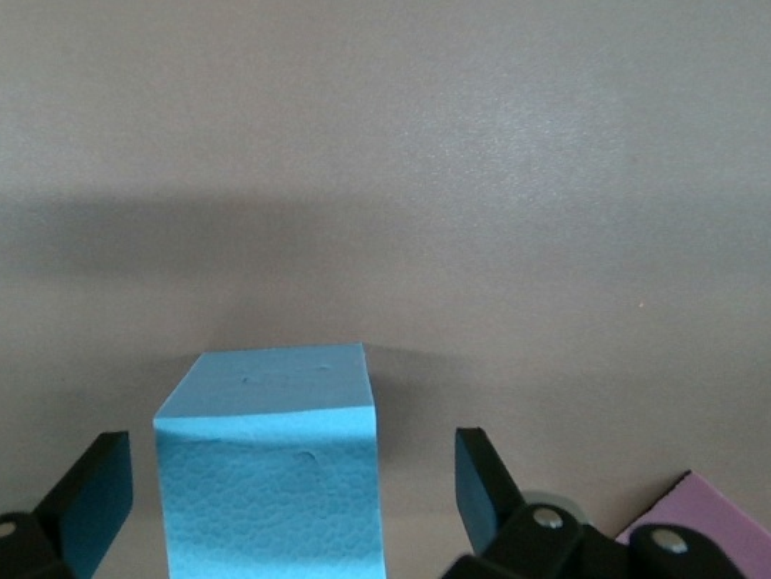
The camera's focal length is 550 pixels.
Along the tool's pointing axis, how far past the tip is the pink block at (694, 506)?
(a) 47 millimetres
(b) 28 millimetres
b
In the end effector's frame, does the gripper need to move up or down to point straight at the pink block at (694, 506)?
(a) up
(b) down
b
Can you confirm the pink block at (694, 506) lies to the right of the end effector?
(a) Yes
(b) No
a
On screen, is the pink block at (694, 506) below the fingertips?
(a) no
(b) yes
b
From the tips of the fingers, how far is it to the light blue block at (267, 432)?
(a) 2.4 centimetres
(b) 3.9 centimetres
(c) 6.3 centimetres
a
